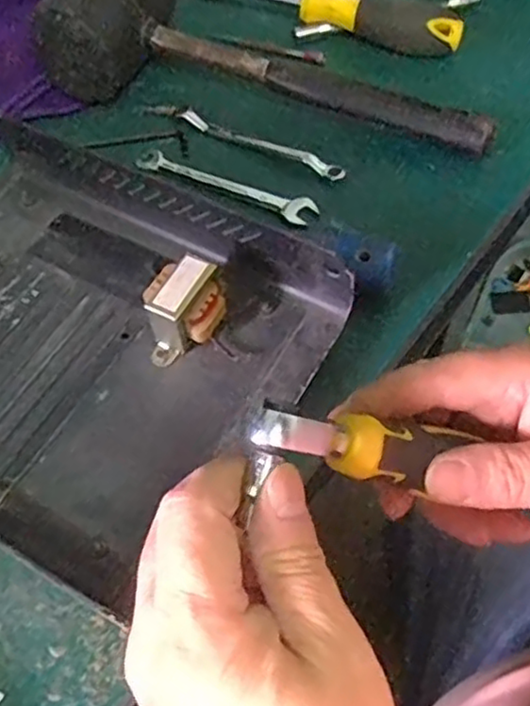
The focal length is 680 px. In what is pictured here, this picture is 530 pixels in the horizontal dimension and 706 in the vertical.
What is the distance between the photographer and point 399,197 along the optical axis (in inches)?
15.99

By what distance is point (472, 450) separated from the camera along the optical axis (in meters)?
0.231

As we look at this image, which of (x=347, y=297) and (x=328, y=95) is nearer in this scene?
(x=347, y=297)

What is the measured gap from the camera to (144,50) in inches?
17.10

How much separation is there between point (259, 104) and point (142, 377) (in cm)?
21.1

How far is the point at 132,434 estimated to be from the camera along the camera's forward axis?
0.317 meters

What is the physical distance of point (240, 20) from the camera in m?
0.504

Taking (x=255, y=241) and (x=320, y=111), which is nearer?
(x=255, y=241)

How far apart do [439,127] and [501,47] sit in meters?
0.119

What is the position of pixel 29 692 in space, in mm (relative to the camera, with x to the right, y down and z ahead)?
(-96, 138, 283)

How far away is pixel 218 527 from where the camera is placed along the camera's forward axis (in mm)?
190

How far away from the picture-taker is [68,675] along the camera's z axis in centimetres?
28.5

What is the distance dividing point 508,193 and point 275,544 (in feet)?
0.972

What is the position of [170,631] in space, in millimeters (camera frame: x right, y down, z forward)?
(-24, 72, 178)

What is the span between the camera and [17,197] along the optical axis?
396 mm

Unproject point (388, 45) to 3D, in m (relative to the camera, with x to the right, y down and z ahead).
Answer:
(0.087, -0.216, 0.468)

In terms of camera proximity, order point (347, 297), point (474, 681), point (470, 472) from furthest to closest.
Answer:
point (474, 681)
point (347, 297)
point (470, 472)

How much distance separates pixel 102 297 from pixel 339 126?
18.2 centimetres

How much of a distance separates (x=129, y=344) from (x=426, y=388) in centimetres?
16.2

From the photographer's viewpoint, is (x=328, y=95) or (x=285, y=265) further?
(x=328, y=95)

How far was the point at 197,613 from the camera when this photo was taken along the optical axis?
0.179 m

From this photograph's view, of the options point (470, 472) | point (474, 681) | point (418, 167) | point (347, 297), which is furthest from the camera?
point (418, 167)
